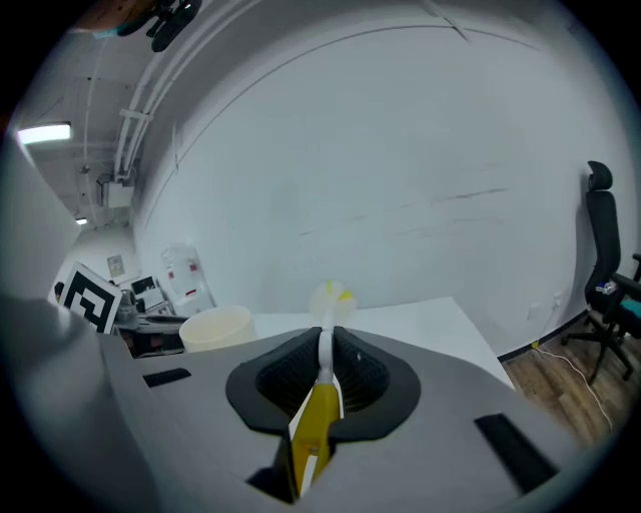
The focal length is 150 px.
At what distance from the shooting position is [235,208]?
0.854m

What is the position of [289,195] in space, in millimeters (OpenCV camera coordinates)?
(-182, -291, 720)

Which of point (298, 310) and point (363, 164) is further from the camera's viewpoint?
point (298, 310)

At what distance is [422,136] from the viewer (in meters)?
0.475

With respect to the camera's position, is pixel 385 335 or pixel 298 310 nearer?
pixel 385 335

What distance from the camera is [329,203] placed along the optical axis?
671mm

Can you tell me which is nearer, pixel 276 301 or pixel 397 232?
pixel 397 232

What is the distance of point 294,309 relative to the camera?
877 mm

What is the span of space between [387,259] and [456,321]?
380mm

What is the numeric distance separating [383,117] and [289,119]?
462 millimetres

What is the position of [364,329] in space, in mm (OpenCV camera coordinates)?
(111, 221, 412)

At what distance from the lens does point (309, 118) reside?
0.593 metres

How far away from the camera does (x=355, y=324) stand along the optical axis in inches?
17.61

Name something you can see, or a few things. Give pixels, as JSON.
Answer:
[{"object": "office chair", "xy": [598, 235]}]

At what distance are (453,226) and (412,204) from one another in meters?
0.205

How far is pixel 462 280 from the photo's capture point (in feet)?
1.813

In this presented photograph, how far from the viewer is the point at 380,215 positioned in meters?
0.616

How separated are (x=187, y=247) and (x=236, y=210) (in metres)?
0.747
